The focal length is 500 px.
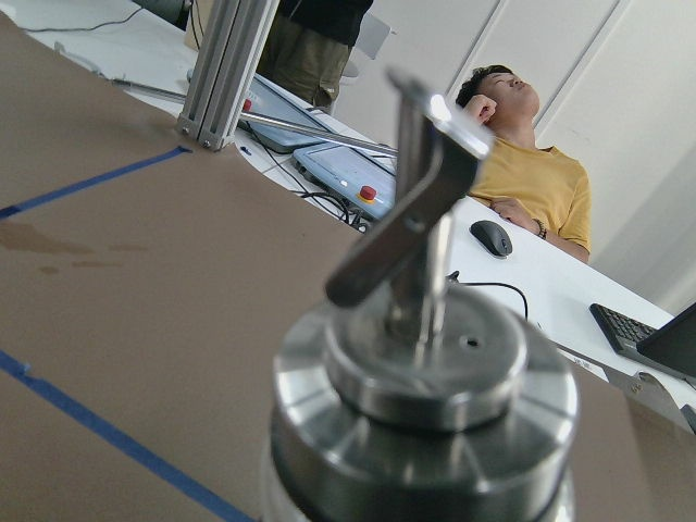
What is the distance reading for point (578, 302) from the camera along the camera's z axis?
103.8cm

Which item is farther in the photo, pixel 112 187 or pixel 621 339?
pixel 621 339

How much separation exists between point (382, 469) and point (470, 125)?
9.0 cm

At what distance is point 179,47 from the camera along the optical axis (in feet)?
4.07

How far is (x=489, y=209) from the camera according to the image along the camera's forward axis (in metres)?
1.27

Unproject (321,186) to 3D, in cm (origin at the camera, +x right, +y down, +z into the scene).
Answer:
(-5.1, -13.4, 92.1)

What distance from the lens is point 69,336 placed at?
0.34 metres

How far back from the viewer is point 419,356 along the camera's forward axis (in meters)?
0.14

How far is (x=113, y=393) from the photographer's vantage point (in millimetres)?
325

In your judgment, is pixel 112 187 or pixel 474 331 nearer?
pixel 474 331

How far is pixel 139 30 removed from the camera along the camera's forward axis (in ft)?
3.99

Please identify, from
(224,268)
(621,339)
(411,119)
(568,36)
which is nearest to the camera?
(411,119)

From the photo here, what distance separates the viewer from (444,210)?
129 mm

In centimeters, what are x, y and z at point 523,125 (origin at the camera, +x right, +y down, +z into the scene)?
(53.5, -41.1, 154.3)

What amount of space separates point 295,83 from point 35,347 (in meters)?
1.46

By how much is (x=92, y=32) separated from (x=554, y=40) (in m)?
1.83

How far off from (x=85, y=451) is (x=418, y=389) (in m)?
0.25

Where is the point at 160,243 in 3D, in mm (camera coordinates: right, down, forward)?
(-173, -15, 462)

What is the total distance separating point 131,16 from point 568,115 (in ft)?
5.90

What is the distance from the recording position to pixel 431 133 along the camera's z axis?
0.12 meters

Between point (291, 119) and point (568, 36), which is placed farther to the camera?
point (568, 36)

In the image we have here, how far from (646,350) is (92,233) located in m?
0.65

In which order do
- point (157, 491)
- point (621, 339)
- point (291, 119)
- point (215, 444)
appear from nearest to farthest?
1. point (157, 491)
2. point (215, 444)
3. point (621, 339)
4. point (291, 119)
